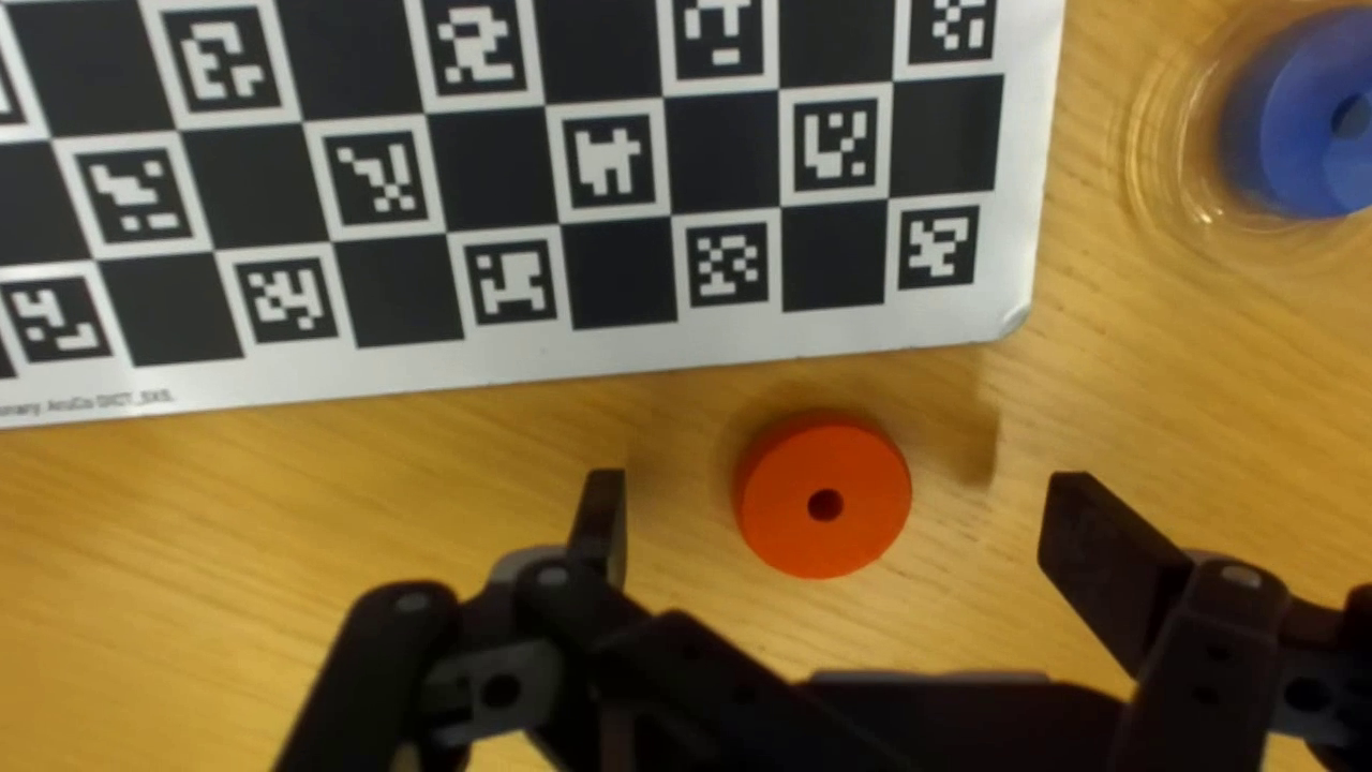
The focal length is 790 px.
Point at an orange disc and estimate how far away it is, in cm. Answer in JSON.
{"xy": [821, 478], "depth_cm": 16.1}
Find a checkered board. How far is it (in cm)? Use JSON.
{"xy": [355, 196], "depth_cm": 13.6}
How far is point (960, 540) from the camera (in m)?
0.181
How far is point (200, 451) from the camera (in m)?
0.158
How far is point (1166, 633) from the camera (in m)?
0.095
